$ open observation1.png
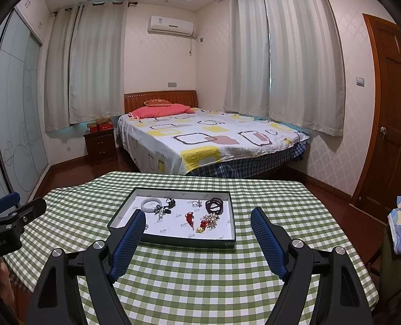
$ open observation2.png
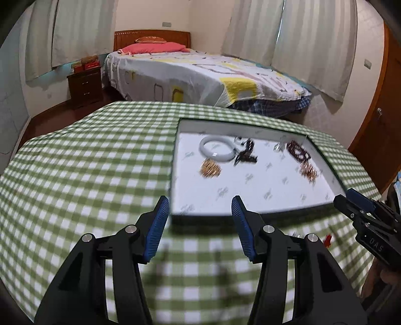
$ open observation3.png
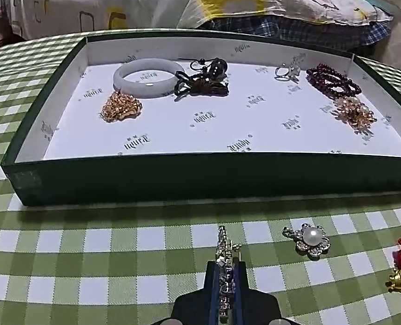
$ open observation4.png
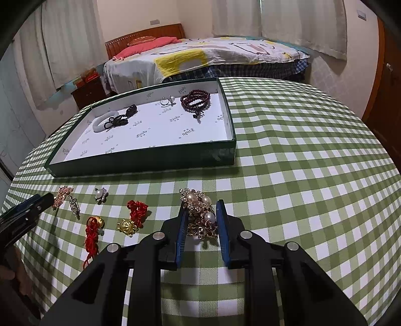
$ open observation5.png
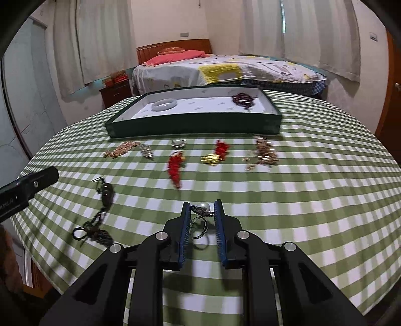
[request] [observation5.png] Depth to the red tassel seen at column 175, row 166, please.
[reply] ~0.6 feet
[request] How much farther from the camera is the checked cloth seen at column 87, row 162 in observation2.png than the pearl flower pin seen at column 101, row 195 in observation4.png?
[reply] 0.2 feet
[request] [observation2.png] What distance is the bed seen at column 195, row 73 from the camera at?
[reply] ~1.8 feet
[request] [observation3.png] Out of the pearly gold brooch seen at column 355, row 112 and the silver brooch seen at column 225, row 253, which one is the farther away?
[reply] the pearly gold brooch
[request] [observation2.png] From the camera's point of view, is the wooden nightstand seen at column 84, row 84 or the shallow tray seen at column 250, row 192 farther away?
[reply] the wooden nightstand
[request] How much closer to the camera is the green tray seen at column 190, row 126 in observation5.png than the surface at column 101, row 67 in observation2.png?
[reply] 4.1 feet
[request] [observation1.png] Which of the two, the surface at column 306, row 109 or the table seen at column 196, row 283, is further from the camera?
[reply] the surface at column 306, row 109
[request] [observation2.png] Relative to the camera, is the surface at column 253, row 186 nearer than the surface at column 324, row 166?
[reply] yes
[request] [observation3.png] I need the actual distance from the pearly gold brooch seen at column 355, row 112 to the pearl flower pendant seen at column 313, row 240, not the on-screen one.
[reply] ~0.5 feet
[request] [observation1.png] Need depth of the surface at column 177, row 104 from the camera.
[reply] ~8.0 feet
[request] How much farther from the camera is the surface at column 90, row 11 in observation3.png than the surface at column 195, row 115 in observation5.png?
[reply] 1.5 feet
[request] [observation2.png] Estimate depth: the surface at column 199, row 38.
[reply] ~6.7 feet
